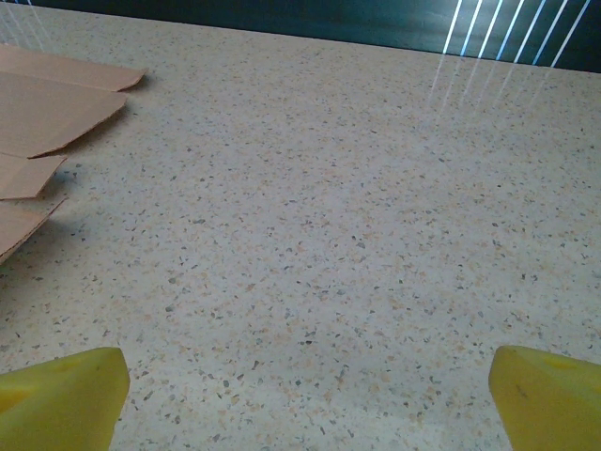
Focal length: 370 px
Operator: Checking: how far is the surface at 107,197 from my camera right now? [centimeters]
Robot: around 24.3 cm
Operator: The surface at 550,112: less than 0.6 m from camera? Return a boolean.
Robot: true
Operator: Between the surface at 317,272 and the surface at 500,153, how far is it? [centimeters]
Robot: around 18.6 cm
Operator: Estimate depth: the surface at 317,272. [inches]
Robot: around 8.3 in
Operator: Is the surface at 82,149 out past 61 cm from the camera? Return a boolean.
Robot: false
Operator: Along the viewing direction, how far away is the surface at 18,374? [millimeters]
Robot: around 76 mm
